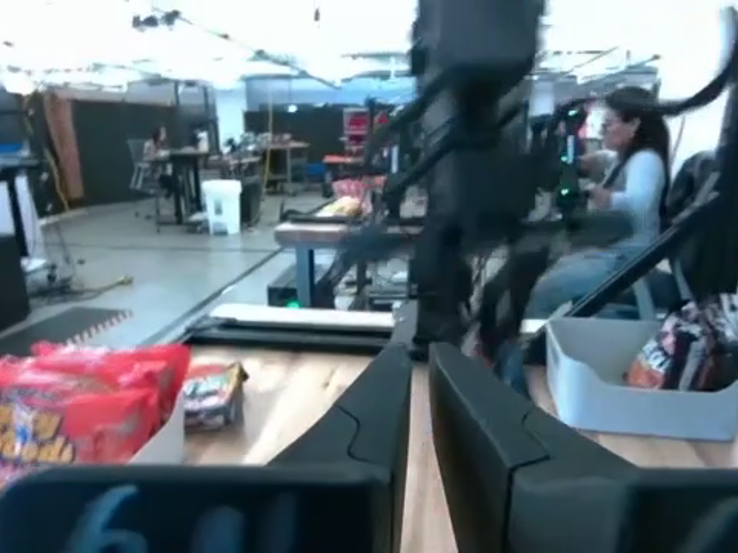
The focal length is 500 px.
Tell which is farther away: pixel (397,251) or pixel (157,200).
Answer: pixel (157,200)
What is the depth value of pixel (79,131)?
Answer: 18.4 ft
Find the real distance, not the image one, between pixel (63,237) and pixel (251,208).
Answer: 6.6 ft
